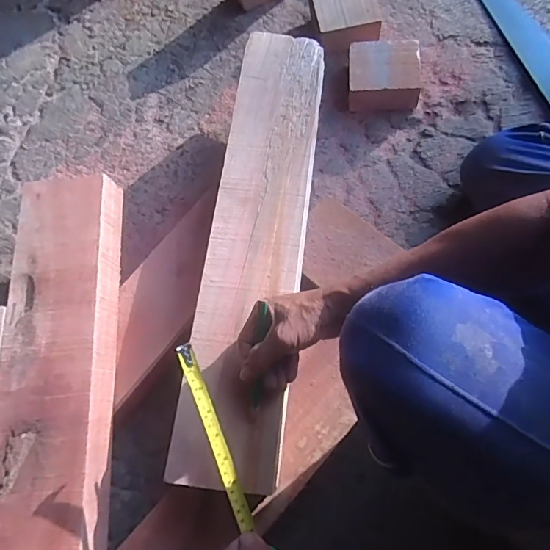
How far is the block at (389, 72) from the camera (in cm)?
75.5
